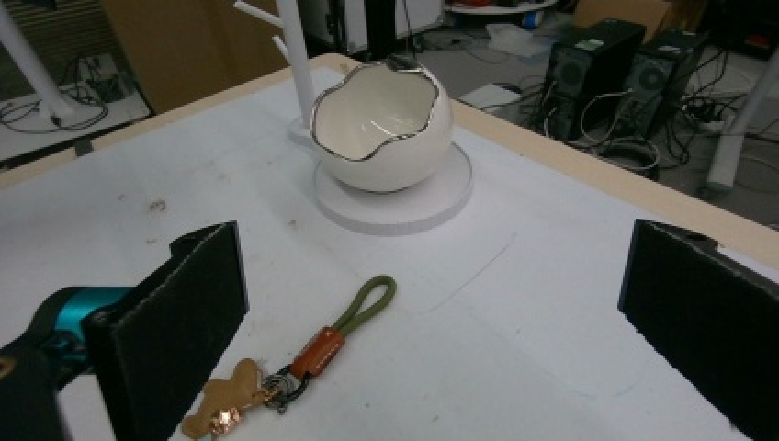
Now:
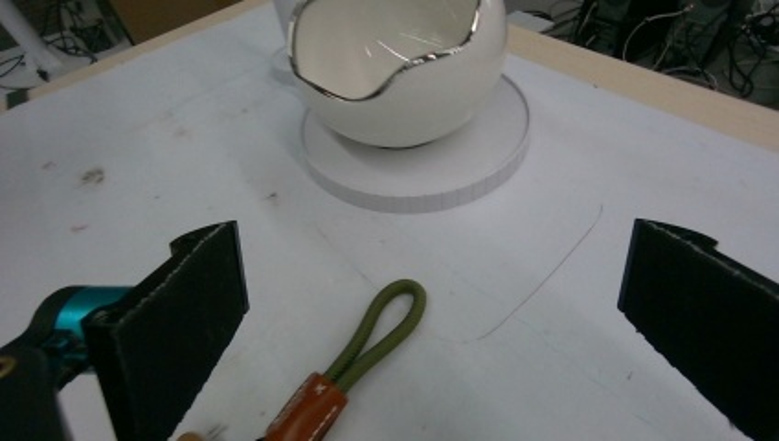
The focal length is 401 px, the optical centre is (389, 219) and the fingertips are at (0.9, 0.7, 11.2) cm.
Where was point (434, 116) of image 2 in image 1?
[406, 172]
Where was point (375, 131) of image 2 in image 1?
[366, 180]
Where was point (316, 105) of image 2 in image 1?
[327, 162]
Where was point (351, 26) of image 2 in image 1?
[352, 110]
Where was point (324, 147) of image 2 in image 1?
[330, 190]
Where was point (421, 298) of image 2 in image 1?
[393, 286]
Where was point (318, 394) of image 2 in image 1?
[327, 336]
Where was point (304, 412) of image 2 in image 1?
[317, 348]
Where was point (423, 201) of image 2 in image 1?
[397, 227]
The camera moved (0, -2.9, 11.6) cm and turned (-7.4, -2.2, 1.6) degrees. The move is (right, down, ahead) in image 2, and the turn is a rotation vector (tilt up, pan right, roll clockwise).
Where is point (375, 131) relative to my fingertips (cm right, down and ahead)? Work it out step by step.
In image 1: (366, 180)
Lens distortion: small
Without the rotation = (366, 180) rotated by (7.4, 2.2, -1.6) degrees = (379, 127)
Parallax in x = 379 - 375 = 4 px, too small to triangulate
Depth by eye: about 22.9 cm
Right of the camera = (x - centre x) * depth / focal length = (375 - 389) * 22.9 / 401 = -0.8 cm
Down from the camera = (y - centre y) * depth / focal length = (131 - 219) * 22.9 / 401 = -5.0 cm
Offset = (right, down, depth) - fingertips = (-0.8, -5.0, 22.9) - (0.9, 0.7, 11.2) = (-1.7, -5.7, 11.7) cm
If I closed now, would that point be between the fingertips? no
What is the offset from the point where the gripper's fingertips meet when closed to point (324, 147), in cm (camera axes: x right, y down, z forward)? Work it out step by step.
In image 1: (330, 190)
Lens distortion: small
Without the rotation = (330, 190) rotated by (7.4, 2.2, -1.6) degrees = (343, 139)
Parallax in x = 343 - 324 = 19 px
Pixels from centre = 343 - 389 = -46 px
Depth = (focal length * move right - pixels from centre * move ahead) / parallax = (401 * 0 - (-46) * 11.6) / 19 = (0 - (-533.6)) / 19 = 533.6 / 19 = 28.1 cm
Right of the camera = (x - centre x) * depth / focal length = (324 - 389) * 28.1 / 401 = -4.6 cm
Down from the camera = (y - centre y) * depth / focal length = (147 - 219) * 28.1 / 401 = -5.0 cm
Offset = (right, down, depth) - fingertips = (-4.6, -5.0, 28.1) - (0.9, 0.7, 11.2) = (-5.5, -5.7, 16.9) cm
If I closed now, would that point be between the fingertips? no
